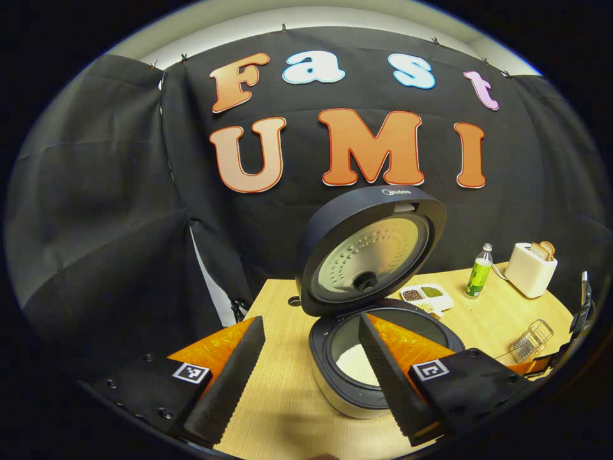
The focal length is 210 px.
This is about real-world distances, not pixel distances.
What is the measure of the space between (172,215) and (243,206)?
323 millimetres

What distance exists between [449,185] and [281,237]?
0.677m

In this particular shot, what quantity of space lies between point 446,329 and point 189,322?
1003mm

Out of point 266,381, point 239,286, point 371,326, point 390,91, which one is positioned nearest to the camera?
point 371,326

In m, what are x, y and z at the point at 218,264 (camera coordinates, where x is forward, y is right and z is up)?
(0.937, -0.442, -0.193)

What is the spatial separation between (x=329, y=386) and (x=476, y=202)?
822 mm

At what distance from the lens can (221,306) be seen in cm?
106.3

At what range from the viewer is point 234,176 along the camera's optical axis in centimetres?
71.8

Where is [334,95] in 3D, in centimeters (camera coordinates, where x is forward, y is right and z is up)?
(55.5, 9.7, 52.8)

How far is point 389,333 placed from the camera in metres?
0.107

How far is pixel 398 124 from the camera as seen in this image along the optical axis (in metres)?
0.549

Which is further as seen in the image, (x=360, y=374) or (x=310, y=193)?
(x=310, y=193)

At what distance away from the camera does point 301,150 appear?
0.640 metres

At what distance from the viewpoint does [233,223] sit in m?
0.839

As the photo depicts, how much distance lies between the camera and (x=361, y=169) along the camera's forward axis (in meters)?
0.625

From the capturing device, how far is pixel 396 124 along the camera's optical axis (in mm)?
550

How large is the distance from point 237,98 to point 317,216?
746 mm

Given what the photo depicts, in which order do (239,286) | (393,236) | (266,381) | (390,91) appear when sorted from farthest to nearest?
1. (239,286)
2. (390,91)
3. (266,381)
4. (393,236)

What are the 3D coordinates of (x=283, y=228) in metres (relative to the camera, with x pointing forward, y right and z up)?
(0.754, -0.087, 0.007)

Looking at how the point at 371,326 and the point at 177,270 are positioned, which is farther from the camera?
the point at 177,270

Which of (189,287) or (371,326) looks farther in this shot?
(189,287)

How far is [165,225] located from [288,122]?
643 mm

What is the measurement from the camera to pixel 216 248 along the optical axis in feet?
2.974
